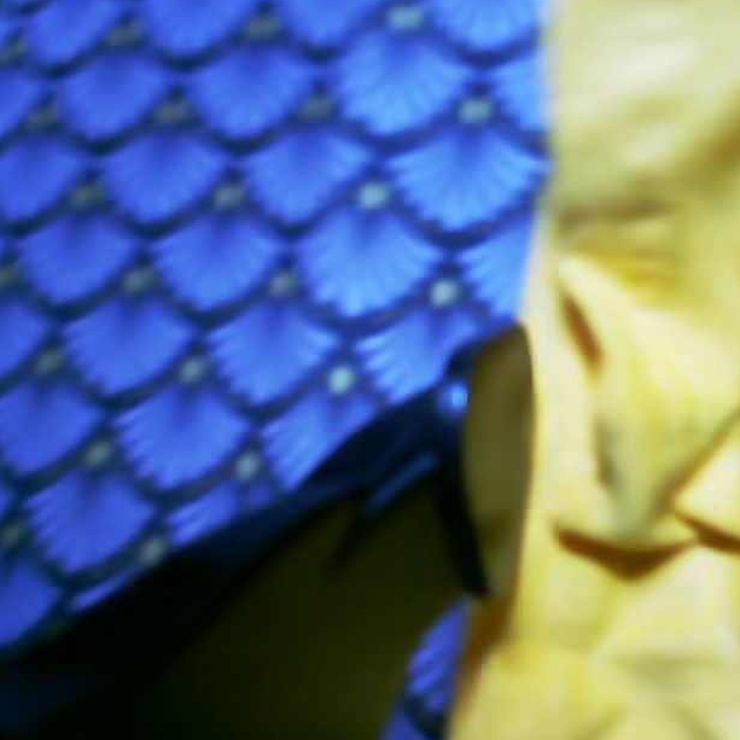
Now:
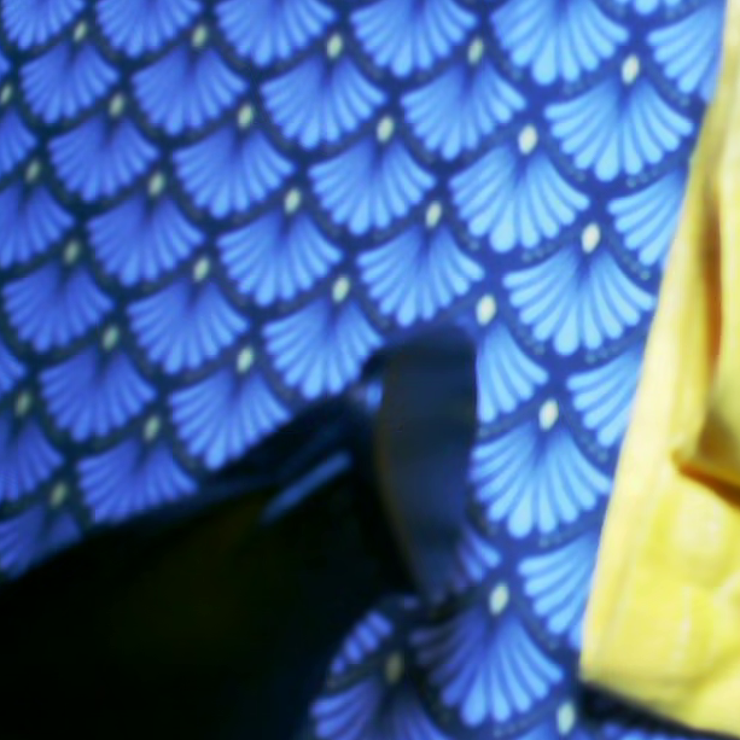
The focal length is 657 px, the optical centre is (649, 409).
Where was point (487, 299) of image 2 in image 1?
[340, 369]
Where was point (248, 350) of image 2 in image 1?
[99, 444]
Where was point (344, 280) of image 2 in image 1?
[194, 361]
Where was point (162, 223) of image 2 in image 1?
[9, 318]
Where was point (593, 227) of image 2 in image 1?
[443, 281]
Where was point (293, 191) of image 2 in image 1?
[136, 270]
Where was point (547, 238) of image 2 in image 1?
[397, 297]
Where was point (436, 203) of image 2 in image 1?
[281, 271]
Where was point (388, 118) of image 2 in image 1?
[226, 186]
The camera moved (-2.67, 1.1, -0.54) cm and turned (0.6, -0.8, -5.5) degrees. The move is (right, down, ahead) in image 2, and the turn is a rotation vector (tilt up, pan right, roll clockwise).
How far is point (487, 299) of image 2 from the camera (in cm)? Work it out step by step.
Match in image 1: (340, 369)
Lens distortion: small
Corrected for the turn = (340, 369) rotated by (-0.6, 0.8, 5.5) degrees = (356, 347)
Parallax in x = 356 - 487 = -131 px
Pixels from centre = 356 - 649 = -293 px
Depth = (focal length * move right - pixels from centre * move ahead) / parallax = (657 * (-2.67) - (-293) * (-0.54)) / (-131) = (-1754.19 - 158.22) / (-131) = -1912.41 / (-131) = 14.6 cm
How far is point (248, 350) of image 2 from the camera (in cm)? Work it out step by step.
Match in image 1: (99, 444)
Lens distortion: small
Corrected for the turn = (99, 444) rotated by (-0.6, 0.8, 5.5) degrees = (113, 399)
Parallax in x = 113 - 248 = -135 px
Pixels from centre = 113 - 649 = -536 px
Depth = (focal length * move right - pixels from centre * move ahead) / parallax = (657 * (-2.67) - (-536) * (-0.54)) / (-135) = (-1754.19 - 289.44) / (-135) = -2043.63 / (-135) = 15.1 cm
